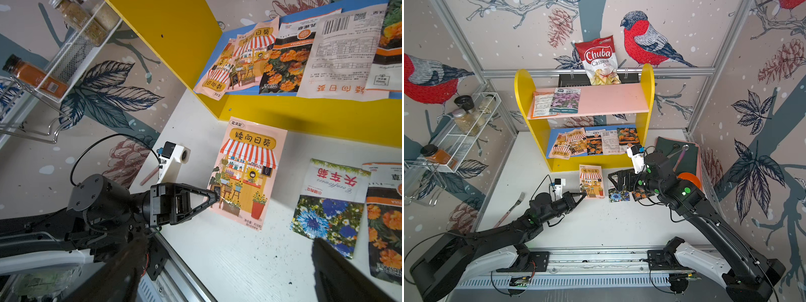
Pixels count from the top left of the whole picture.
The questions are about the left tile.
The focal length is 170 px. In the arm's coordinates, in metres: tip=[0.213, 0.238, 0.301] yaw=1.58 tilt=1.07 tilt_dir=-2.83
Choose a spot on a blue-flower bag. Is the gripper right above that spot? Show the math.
Blue-flower bag: at (329, 204)
Where the gripper would land: (302, 254)
Gap right in the picture ≈ 0.066 m
Gap up in the picture ≈ 0.077 m
Picture right, in the arm's axes = (cos(yaw), sin(yaw)) = (cos(1.58), sin(1.58)) = (-0.009, 1.000)
Picture up, in the arm's axes = (-sin(yaw), cos(yaw)) = (-1.000, -0.009)
Move = gap right * picture right + gap up * picture up = 0.066 * (-0.009, 1.000) + 0.077 * (-1.000, -0.009) = (-0.078, 0.065) m
Target = tip + move = (0.213, 0.238) + (-0.078, 0.065) = (0.135, 0.303) m
Length of the move = sqrt((-0.078)^2 + 0.065^2) = 0.102 m
Lined up (within 0.02 m)? 0.102 >= 0.02, so no
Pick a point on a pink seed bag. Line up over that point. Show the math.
Pink seed bag: at (247, 173)
Where the gripper would land: (302, 254)
Gap right in the picture ≈ -0.052 m
Gap up in the picture ≈ 0.116 m
Picture right, in the arm's axes = (cos(yaw), sin(yaw)) = (cos(1.58), sin(1.58)) = (-0.009, 1.000)
Picture up, in the arm's axes = (-sin(yaw), cos(yaw)) = (-1.000, -0.009)
Move = gap right * picture right + gap up * picture up = -0.052 * (-0.009, 1.000) + 0.116 * (-1.000, -0.009) = (-0.116, -0.053) m
Target = tip + move = (0.213, 0.238) + (-0.116, -0.053) = (0.097, 0.185) m
Length of the move = sqrt((-0.116)^2 + (-0.053)^2) = 0.128 m
Lined up to begin with (within 0.02 m)? 0.128 >= 0.02, so no
